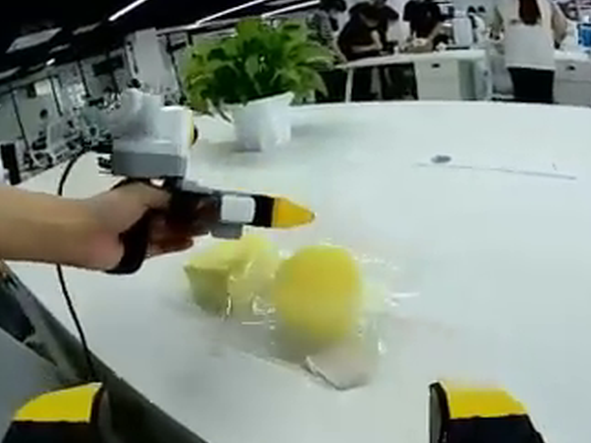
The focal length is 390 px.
the rounded yellow silicone block seen at 317,295 width across: 2.9 inches.
